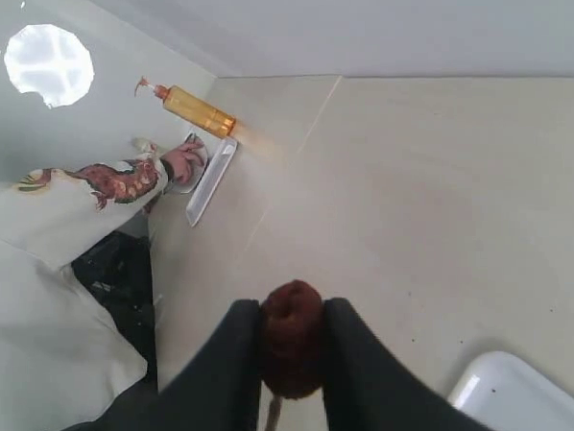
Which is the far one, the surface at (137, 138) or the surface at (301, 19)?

the surface at (137, 138)

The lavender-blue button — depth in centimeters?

not visible

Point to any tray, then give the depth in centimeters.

(528, 404), 31.4 centimetres

